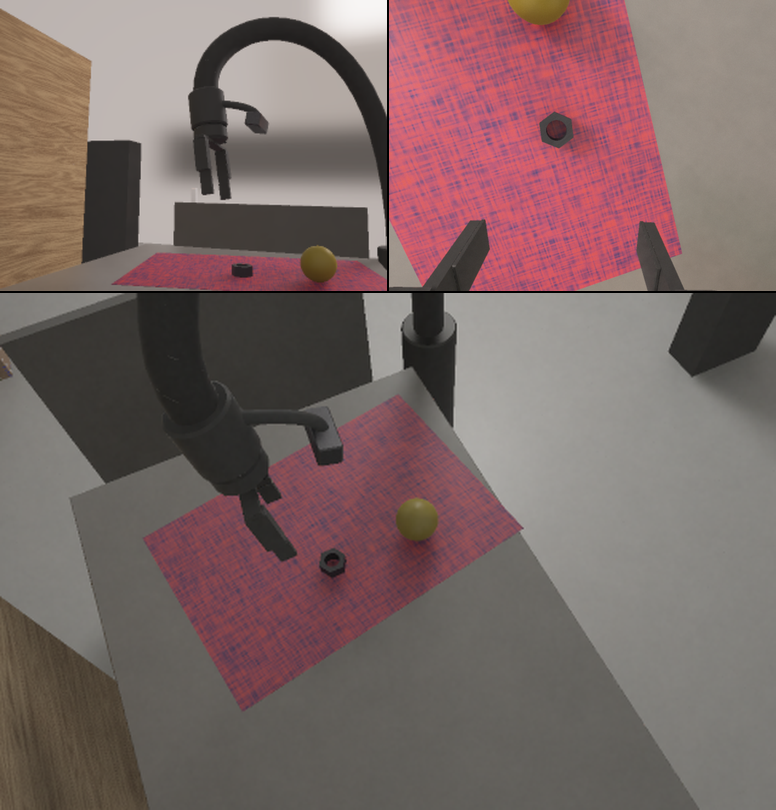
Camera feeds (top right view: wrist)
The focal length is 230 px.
[request] What is the distance that the fingertips are from the nut? Report lengths in inches.
[reply] 4.7
